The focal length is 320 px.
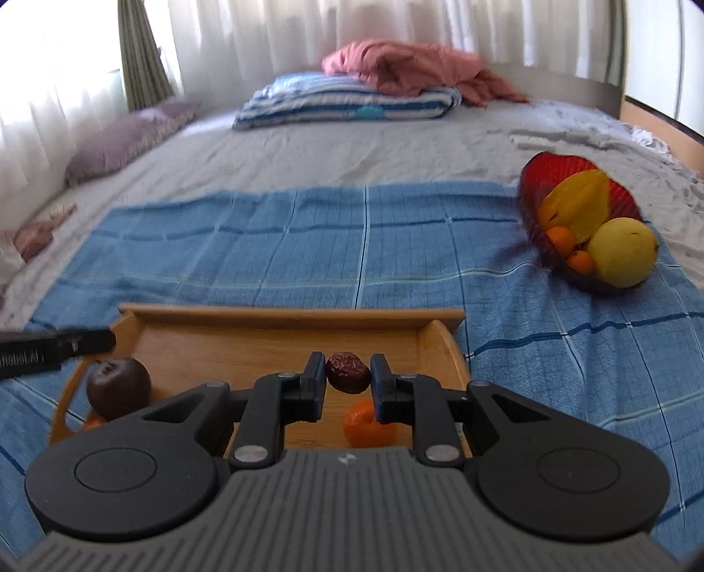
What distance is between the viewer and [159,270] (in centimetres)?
38.8

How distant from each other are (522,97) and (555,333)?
3.890ft

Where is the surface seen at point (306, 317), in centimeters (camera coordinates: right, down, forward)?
(-3.8, 3.3, 29.4)

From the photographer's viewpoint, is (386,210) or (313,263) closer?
(313,263)

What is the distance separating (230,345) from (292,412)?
0.736ft

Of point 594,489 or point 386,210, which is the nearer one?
point 594,489

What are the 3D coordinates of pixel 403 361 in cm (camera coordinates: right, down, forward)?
(4.6, 6.7, 26.6)

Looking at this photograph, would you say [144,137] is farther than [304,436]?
Yes

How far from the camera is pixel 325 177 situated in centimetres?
57.8

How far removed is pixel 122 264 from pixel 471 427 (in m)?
0.502

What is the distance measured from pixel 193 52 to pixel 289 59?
49.9 centimetres

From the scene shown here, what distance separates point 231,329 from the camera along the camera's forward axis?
306 millimetres

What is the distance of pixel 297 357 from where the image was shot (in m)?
0.278

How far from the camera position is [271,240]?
0.417 m

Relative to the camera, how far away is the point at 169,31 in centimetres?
106.5

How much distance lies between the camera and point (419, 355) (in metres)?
0.267

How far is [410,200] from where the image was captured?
45.5 cm

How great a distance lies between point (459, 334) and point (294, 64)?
1423mm

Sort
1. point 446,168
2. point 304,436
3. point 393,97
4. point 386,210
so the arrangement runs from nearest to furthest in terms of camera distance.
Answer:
point 304,436 < point 386,210 < point 446,168 < point 393,97

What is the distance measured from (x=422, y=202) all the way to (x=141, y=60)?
4.974ft

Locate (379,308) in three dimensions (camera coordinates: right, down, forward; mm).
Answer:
(30, 27, 322)

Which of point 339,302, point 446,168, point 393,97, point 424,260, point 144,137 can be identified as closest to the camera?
point 339,302

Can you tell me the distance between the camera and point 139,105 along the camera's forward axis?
1.163 metres
